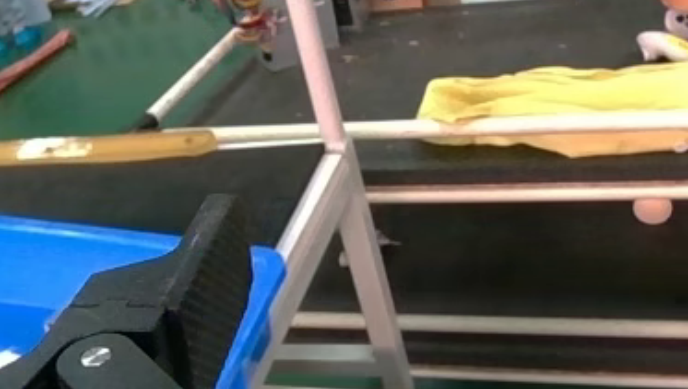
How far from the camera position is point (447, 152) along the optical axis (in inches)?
47.16

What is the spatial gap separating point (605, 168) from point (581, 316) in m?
0.34

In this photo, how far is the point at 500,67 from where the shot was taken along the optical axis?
1391 mm

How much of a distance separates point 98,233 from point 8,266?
85 mm

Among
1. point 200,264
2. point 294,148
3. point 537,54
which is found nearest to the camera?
point 200,264

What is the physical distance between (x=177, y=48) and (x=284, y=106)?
100.97 inches

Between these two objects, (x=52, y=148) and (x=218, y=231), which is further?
(x=52, y=148)

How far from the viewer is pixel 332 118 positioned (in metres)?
0.80

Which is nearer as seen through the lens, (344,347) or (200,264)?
(200,264)

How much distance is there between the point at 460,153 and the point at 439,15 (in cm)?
55.7

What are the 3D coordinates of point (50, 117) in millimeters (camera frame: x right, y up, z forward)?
(-1141, 310, 3350)

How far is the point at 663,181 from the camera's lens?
41.12 inches

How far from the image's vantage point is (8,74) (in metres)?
3.66

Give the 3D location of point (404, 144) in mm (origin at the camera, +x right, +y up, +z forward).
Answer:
(96, 77, 1228)

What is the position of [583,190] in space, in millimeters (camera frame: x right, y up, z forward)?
(338, 5, 1095)

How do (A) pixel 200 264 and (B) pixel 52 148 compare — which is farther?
(B) pixel 52 148

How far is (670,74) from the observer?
110.0cm

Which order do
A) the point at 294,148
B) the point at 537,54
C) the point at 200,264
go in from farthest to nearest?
the point at 537,54 → the point at 294,148 → the point at 200,264

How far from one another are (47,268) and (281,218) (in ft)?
0.65

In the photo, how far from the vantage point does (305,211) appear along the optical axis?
734 millimetres

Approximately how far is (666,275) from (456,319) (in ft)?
1.36

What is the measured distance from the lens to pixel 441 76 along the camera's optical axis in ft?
4.56

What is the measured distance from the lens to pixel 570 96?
3.793ft
